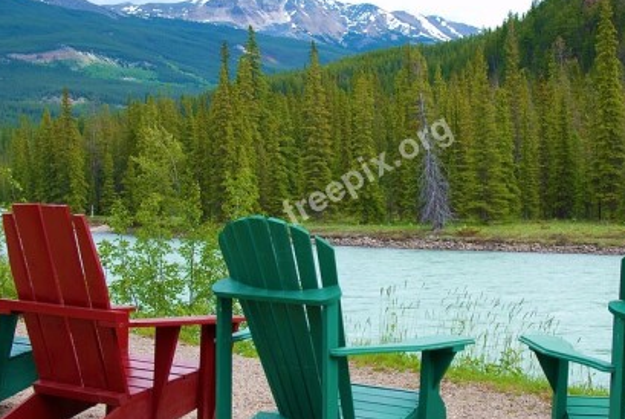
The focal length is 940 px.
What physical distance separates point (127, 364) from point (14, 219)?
39.6 inches

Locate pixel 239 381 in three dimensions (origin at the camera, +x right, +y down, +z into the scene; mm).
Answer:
(-618, 1467, 8096)

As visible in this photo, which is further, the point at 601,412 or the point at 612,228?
the point at 612,228

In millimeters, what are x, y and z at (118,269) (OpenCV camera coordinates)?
(-2809, 883, 14034)

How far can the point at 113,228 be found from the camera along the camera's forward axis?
14375 millimetres

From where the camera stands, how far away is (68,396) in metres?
5.30

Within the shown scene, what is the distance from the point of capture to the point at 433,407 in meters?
4.66

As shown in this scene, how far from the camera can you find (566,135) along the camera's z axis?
6588 centimetres

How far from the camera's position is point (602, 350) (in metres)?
15.4

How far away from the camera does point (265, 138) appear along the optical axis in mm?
68124

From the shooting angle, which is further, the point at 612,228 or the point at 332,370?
the point at 612,228

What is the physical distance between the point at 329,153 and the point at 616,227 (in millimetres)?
21342

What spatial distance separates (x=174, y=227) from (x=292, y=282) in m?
10.3

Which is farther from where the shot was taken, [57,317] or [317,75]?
[317,75]

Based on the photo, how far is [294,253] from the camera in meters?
4.15

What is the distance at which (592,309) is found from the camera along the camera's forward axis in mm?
21741

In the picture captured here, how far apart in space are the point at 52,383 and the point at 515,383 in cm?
442

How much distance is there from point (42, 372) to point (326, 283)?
2.12m

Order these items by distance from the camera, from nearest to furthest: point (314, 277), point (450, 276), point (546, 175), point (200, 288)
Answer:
point (314, 277) < point (200, 288) < point (450, 276) < point (546, 175)

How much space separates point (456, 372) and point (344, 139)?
2408 inches

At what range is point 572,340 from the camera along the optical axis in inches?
660

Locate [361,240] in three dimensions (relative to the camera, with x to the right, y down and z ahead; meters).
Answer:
(2.81, 1.79, 53.62)

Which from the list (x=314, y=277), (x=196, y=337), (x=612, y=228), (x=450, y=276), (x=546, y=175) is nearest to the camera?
(x=314, y=277)
